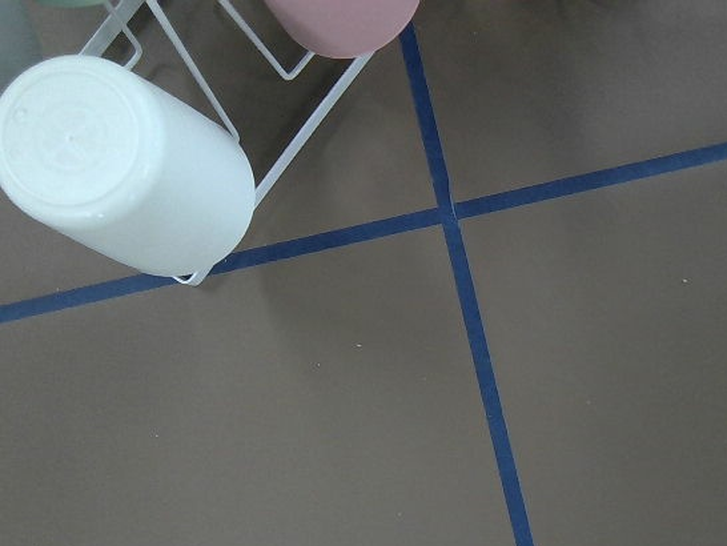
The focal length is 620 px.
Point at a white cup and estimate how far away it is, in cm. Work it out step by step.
Location: (108, 159)
Edges: (81, 243), (161, 91)
Span in pixels = √((161 - 81)² + (243 - 91)²) = 172 px
Actual span ≈ 5.8 cm
Depth = focal length × actual span / span in pixels = 620 × 5.8 / 172 = 20.9 cm
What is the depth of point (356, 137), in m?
0.360
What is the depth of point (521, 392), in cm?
35.7
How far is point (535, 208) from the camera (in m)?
0.360
